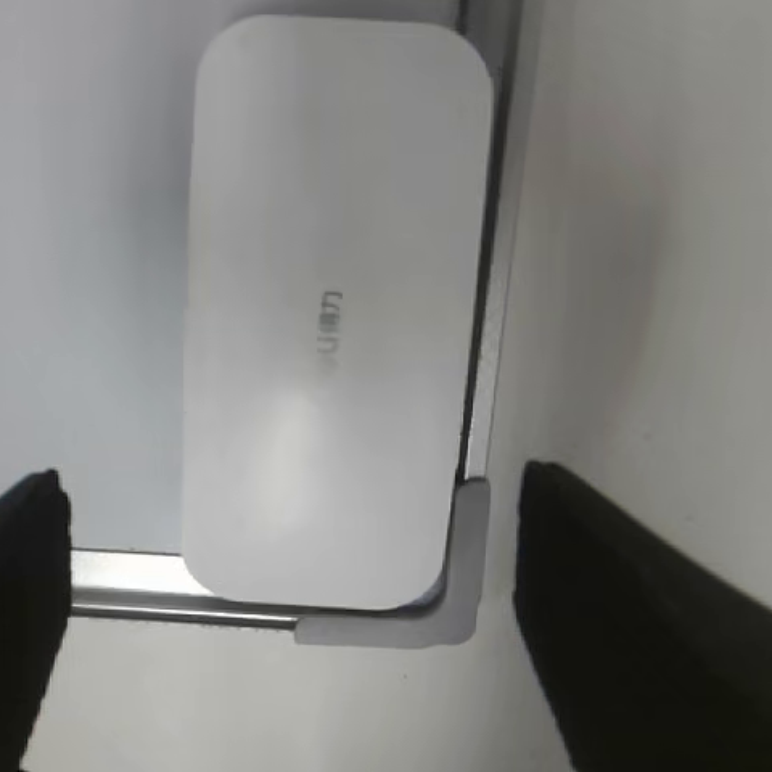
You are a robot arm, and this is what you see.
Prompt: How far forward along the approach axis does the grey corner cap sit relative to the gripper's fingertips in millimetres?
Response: roughly 67 millimeters

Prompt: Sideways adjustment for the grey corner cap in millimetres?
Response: right by 43 millimeters

